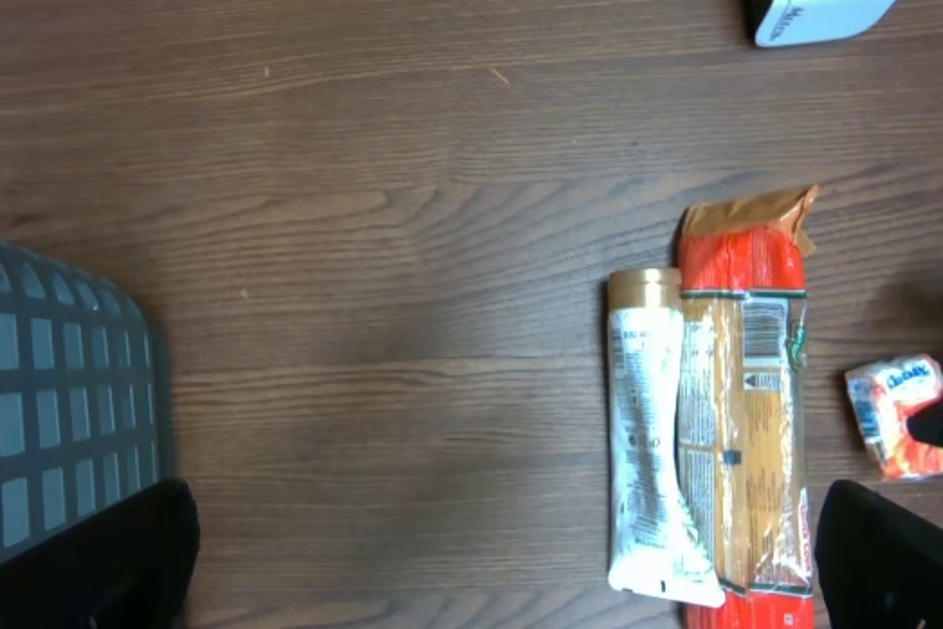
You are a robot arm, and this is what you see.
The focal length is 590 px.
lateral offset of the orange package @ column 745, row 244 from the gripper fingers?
Estimate: 15.6cm right.
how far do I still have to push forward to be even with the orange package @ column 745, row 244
Around 27.9cm to go.
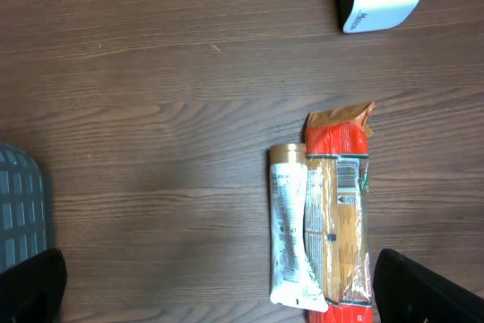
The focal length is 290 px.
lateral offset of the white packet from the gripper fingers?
Estimate: 10.2cm right.
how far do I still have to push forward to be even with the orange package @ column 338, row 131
Around 27.9cm to go.
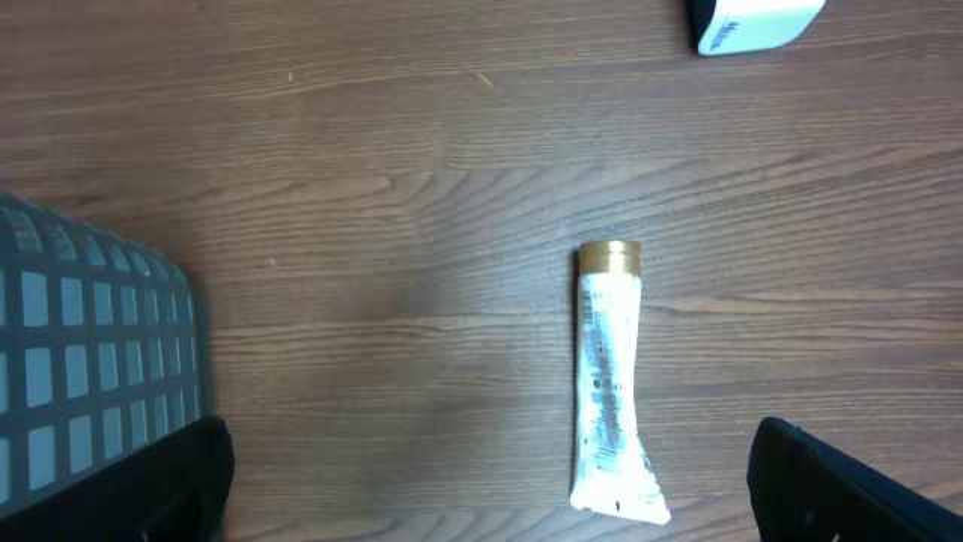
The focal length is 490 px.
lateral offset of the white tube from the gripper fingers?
Estimate: 10.0cm right.
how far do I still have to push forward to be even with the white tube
Around 18.4cm to go.
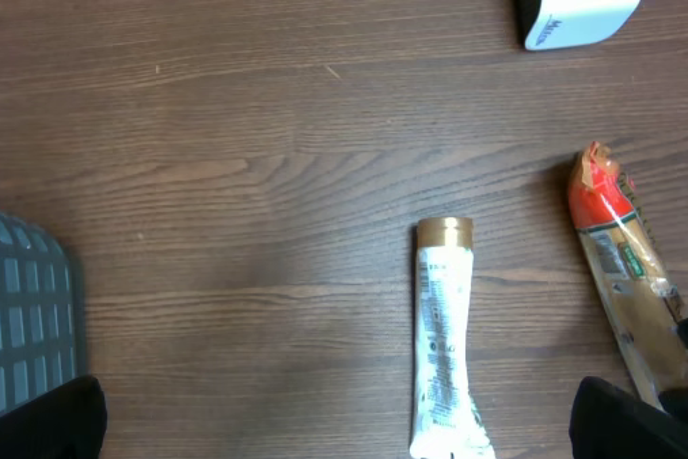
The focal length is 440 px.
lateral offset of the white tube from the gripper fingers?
Estimate: 9.7cm right.
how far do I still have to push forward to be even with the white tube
Around 18.7cm to go.
